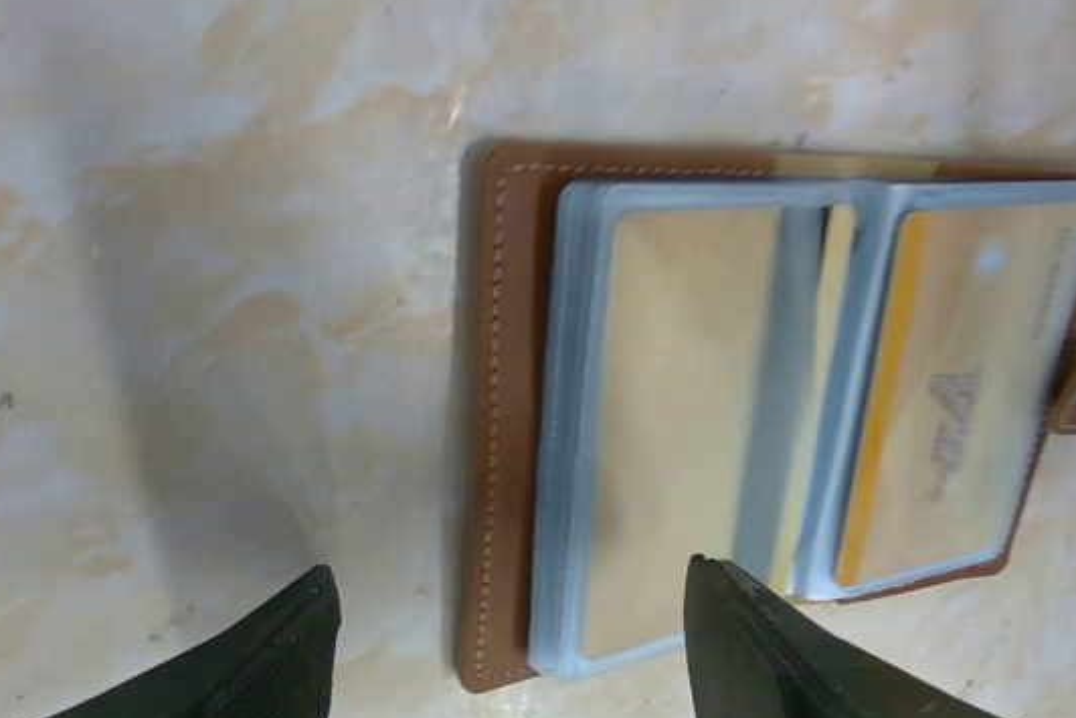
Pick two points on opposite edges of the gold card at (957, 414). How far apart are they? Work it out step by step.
Physical size ≈ 8.7 cm
Endpoints: (926, 573), (999, 208)
Size in pixels = √((999 - 926)² + (573 - 208)²) = 372 px
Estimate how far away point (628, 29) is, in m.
0.142
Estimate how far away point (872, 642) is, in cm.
23.9
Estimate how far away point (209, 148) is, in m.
0.121
